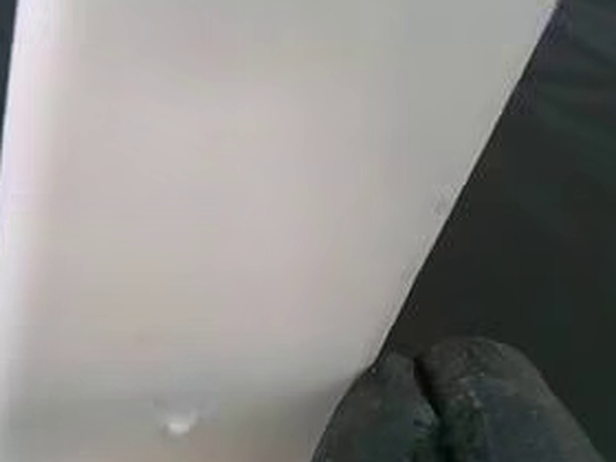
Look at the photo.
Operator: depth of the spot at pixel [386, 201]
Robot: Estimated at 79 millimeters.
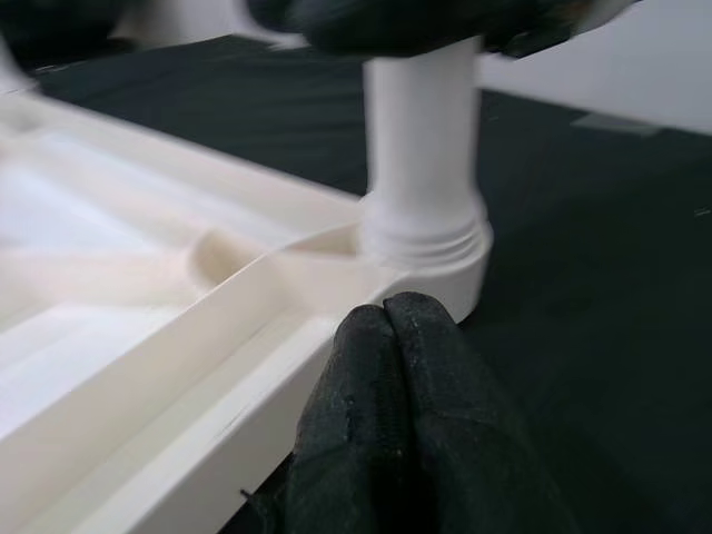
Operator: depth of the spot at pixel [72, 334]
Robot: Estimated at 222 millimeters.
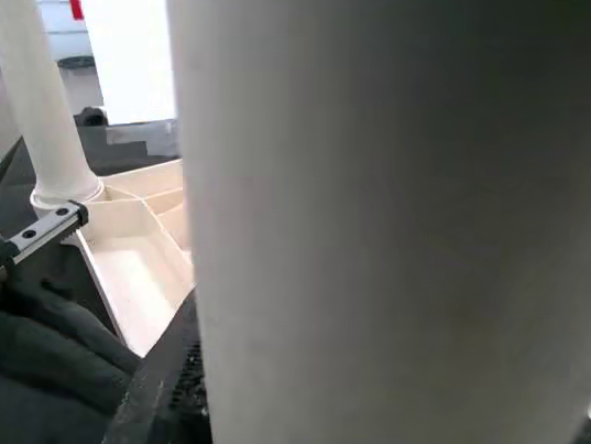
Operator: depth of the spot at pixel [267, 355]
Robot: Estimated at 58 millimeters.
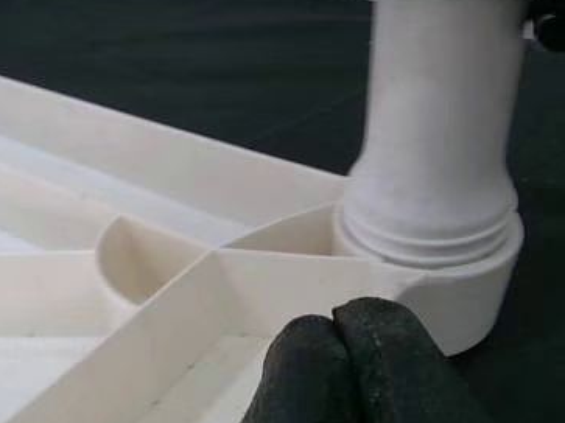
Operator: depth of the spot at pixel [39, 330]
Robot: Estimated at 214 millimeters.
